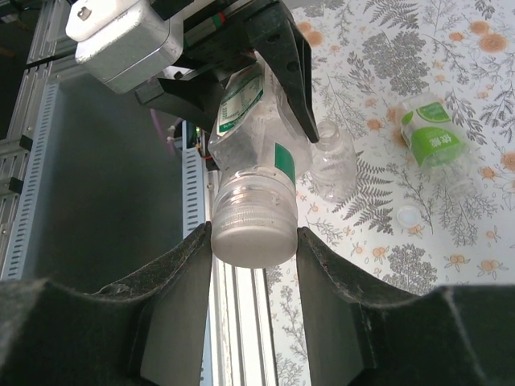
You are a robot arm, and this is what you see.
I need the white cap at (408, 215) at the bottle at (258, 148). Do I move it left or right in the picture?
Left
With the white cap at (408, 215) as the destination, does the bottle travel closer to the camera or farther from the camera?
Farther
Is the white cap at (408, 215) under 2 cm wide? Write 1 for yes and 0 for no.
0
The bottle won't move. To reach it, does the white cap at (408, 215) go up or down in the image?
Up
